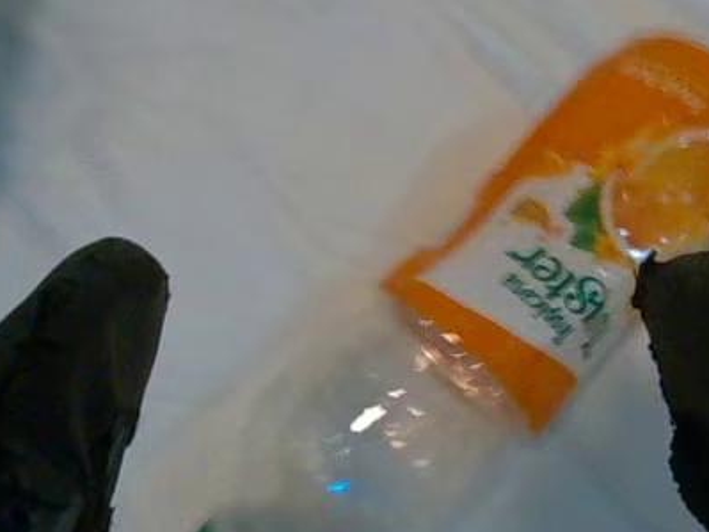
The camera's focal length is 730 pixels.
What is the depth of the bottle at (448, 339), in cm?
16.1
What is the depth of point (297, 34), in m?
0.255
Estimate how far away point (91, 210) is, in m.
0.234
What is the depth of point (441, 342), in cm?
15.7
